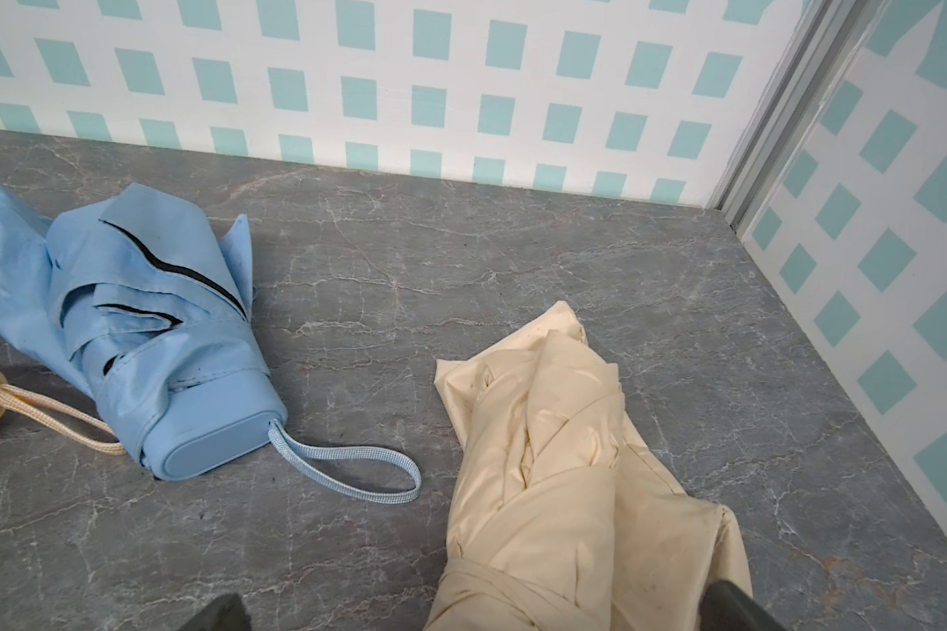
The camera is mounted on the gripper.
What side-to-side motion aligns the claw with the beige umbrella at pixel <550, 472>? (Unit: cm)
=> Right by 2.9cm
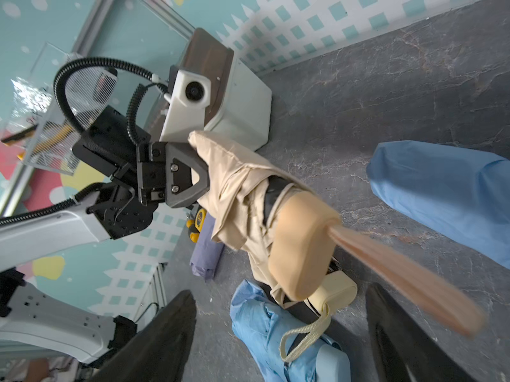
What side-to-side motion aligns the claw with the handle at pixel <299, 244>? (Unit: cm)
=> Right by 1.1cm
